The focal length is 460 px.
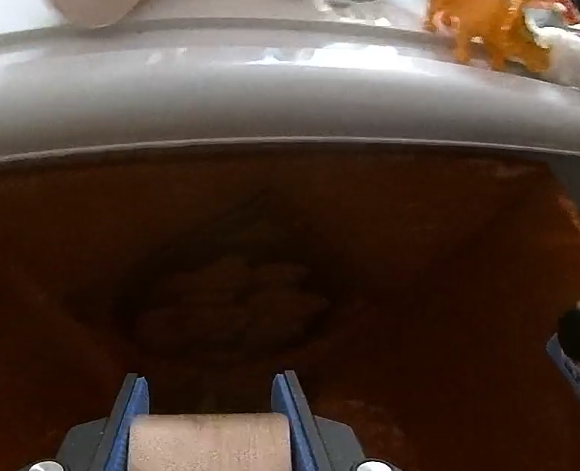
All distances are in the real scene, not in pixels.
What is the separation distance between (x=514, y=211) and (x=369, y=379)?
23.8 centimetres

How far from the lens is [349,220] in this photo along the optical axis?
0.849 feet

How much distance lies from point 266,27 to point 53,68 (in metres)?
0.105

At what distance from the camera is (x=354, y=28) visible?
0.227 m

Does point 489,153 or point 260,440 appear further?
point 489,153

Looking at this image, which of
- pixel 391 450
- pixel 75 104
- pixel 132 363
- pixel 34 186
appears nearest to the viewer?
pixel 75 104

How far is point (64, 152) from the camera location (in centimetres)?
16.1

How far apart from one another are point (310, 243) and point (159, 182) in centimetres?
9.9

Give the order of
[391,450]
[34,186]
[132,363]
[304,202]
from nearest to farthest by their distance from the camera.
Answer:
[34,186] < [304,202] < [132,363] < [391,450]

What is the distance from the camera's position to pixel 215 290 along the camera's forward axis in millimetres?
283

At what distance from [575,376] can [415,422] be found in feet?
0.979

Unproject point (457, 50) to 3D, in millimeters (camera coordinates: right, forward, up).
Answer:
(96, 234, 103)

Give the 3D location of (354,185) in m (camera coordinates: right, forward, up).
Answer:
(0.034, 0.238, 0.026)

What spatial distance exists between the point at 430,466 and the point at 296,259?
0.831ft

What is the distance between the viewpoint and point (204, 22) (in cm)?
20.5

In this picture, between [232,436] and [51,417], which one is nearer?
[232,436]

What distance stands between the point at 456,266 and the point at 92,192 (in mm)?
249

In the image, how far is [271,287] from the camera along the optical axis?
11.56 inches

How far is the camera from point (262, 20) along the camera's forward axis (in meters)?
0.212

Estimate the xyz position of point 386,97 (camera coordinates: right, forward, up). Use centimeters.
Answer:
(4.2, 18.8, 5.8)

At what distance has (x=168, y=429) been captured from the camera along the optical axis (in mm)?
89

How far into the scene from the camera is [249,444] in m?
0.088

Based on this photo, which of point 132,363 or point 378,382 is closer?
point 132,363
